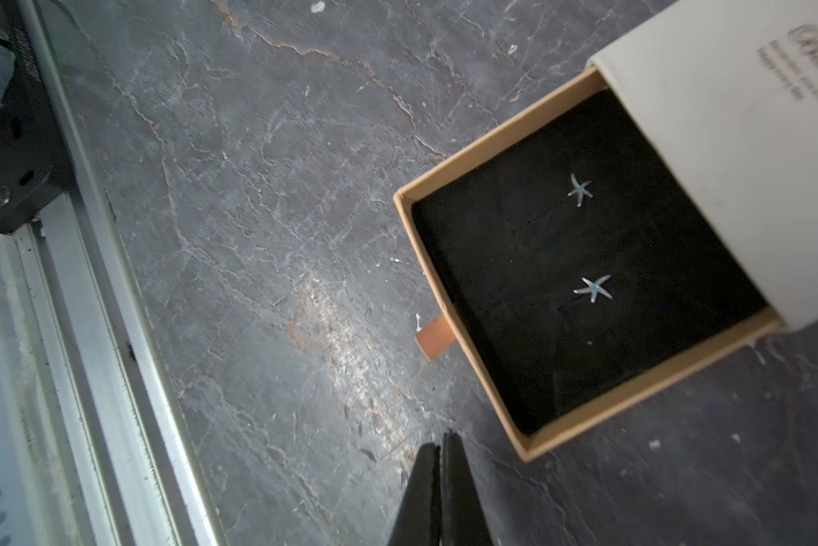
- How far would the fingers have to move in a straight line to touch the open drawer seen at [498, 137]? Measure in m. Reply in plain English.
- Distance from the fingertips to the open drawer seen at [498, 137]: 0.104 m.
